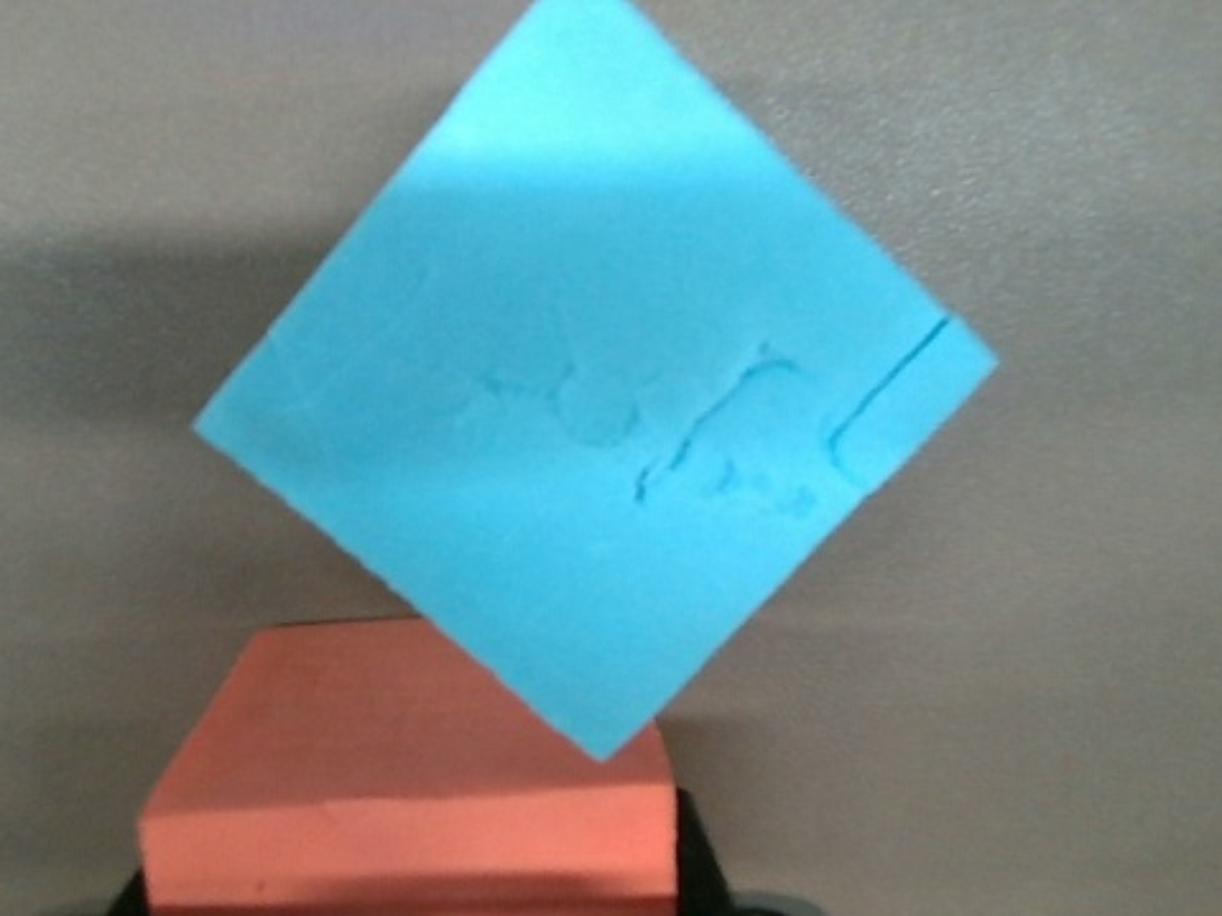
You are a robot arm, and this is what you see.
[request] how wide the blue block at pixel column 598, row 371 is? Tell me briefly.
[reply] The blue block at pixel column 598, row 371: about 57 mm.
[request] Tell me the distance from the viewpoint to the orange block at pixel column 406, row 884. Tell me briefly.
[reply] That's 114 mm.
